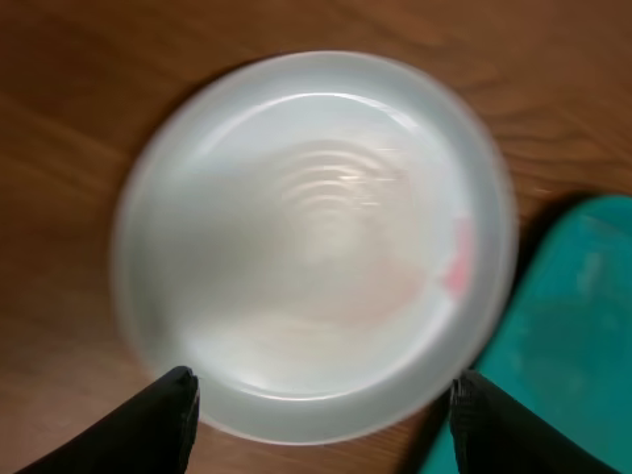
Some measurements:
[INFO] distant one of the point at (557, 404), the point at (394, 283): The point at (557, 404).
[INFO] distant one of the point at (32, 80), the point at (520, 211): The point at (520, 211).
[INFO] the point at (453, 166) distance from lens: 9 inches.
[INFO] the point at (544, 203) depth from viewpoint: 10 inches.
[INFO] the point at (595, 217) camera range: 10 inches.
